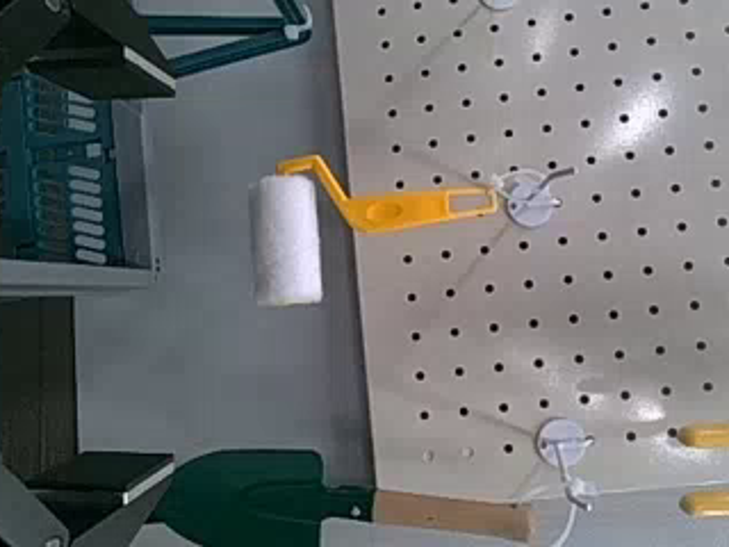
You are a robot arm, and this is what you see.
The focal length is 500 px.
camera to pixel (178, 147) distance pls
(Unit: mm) Around 447 mm.
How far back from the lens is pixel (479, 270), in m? It's roughly 0.361 m from the lens.
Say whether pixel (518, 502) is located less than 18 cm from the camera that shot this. No
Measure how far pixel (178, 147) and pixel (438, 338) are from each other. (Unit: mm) Around 281 mm, point to point.
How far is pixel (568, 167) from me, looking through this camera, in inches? It's roughly 14.0 in from the lens.
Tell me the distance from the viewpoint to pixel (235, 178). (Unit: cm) Its depth is about 43.4 cm.
